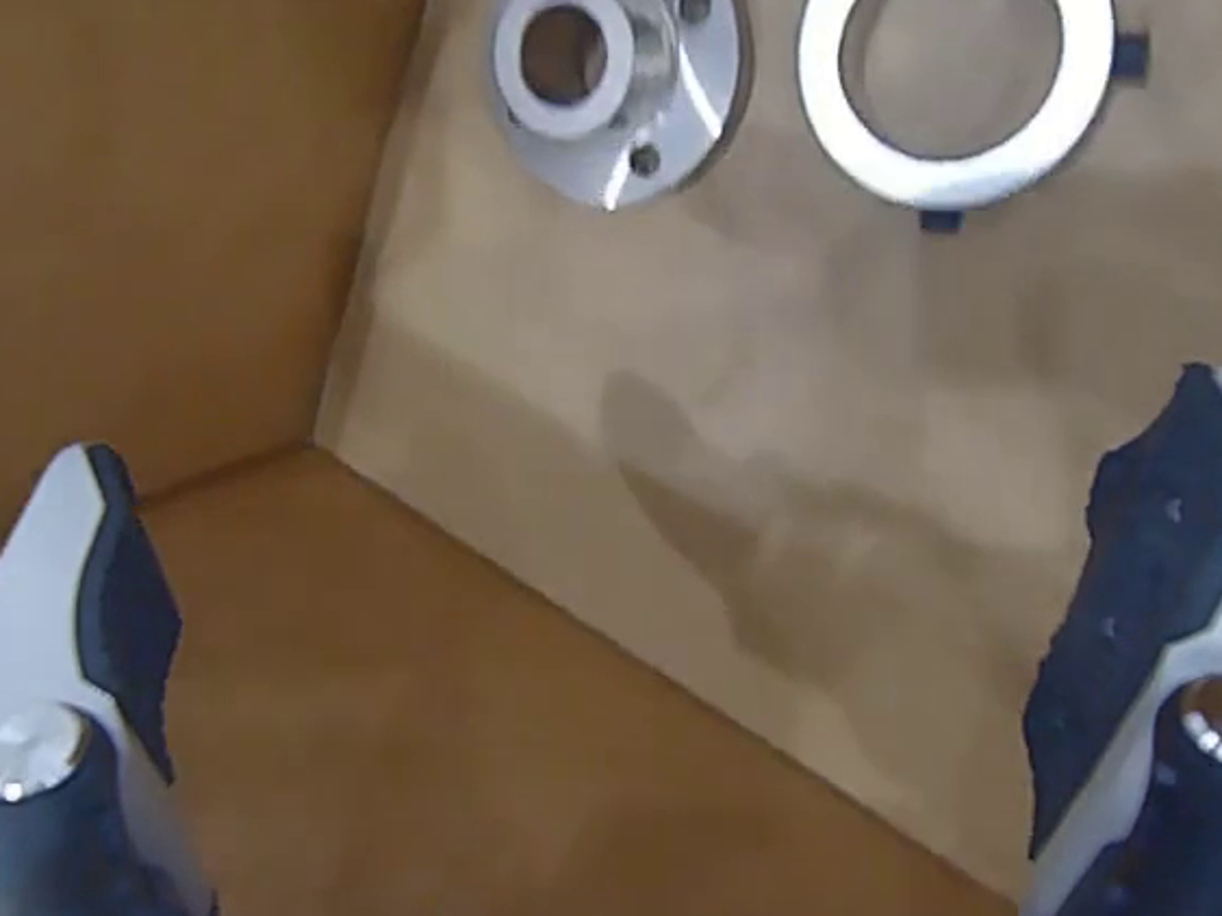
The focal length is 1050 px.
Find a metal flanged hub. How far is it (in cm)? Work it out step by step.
Location: (615, 51)
Opposite edges: (489, 55), (741, 55)
Span in the image = 741 - 489 = 252 px
Real span: about 4.7 cm
Distance from the camera = focal length * real span / span in the image = 1050 * 4.7 / 252 = 19.6 cm
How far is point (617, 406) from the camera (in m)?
0.227
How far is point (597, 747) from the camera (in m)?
0.214
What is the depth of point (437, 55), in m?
0.227
